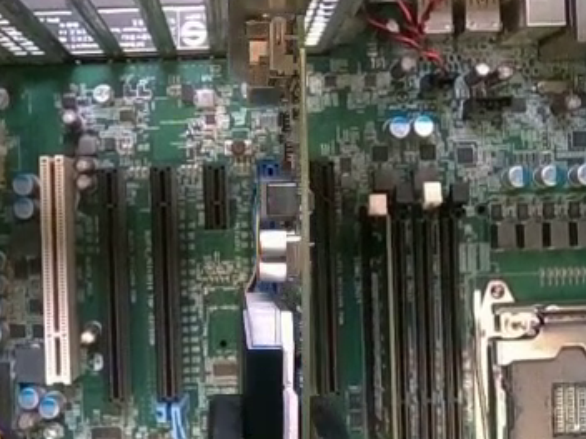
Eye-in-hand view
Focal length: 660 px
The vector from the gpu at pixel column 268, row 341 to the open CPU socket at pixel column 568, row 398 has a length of 0.169 metres.
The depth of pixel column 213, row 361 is 0.255 metres.
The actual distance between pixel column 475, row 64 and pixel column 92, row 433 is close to 0.205 metres.
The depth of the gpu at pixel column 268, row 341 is 0.146 metres.
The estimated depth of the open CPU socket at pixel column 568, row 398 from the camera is 0.266 metres.
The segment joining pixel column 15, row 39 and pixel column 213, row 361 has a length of 0.139 metres.
